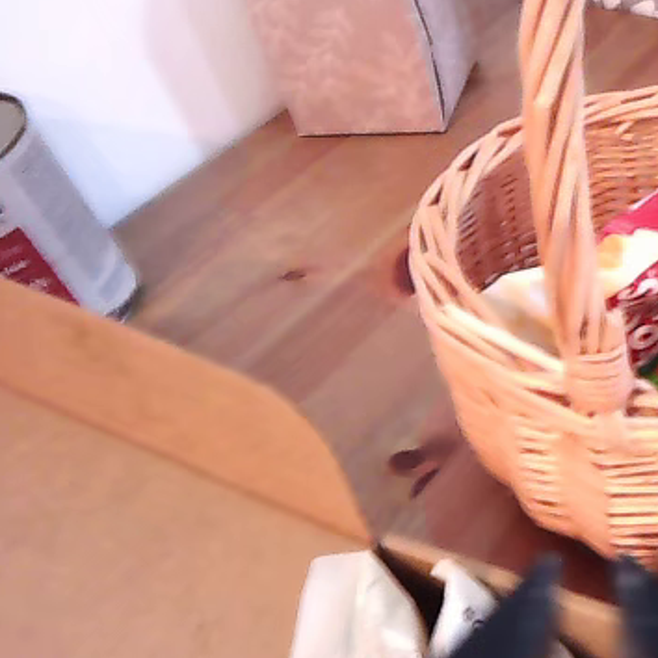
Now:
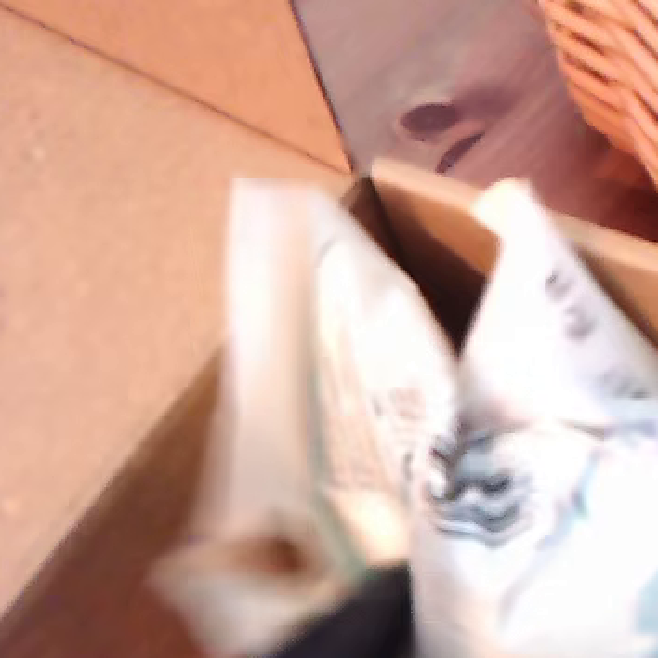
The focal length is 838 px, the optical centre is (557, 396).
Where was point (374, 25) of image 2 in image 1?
[366, 396]
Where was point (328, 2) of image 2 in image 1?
[336, 381]
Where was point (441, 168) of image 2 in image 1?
[414, 493]
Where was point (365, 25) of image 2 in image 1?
[361, 396]
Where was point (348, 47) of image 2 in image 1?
[351, 412]
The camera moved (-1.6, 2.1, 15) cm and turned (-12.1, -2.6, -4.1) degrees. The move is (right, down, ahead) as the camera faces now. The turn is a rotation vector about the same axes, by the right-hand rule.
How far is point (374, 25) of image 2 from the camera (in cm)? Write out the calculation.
Same point in image 1: (366, 396)
Lens distortion: small
With the camera's turn undone = (366, 396) rotated by (12.1, 2.6, 4.1) degrees = (409, 205)
Shift in y = 205 - 25 = 180 px
Pixels from centre = 205 - 396 = -191 px
Depth = (focal length × move down - pixels from centre × move ahead) / shift = (838 × 2.1 - (-191) × 15) / 180 = (1759.8 - (-2865)) / 180 = 4624.8 / 180 = 25.7 cm
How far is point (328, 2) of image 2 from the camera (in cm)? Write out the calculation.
Same point in image 1: (336, 381)
Lens distortion: small
With the camera's turn undone = (336, 381) rotated by (12.1, 2.6, 4.1) degrees = (379, 187)
Shift in y = 187 - 2 = 185 px
Pixels from centre = 187 - 396 = -209 px
Depth = (focal length × move down - pixels from centre × move ahead) / shift = (838 × 2.1 - (-209) × 15) / 185 = (1759.8 - (-3135)) / 185 = 4894.8 / 185 = 26.5 cm
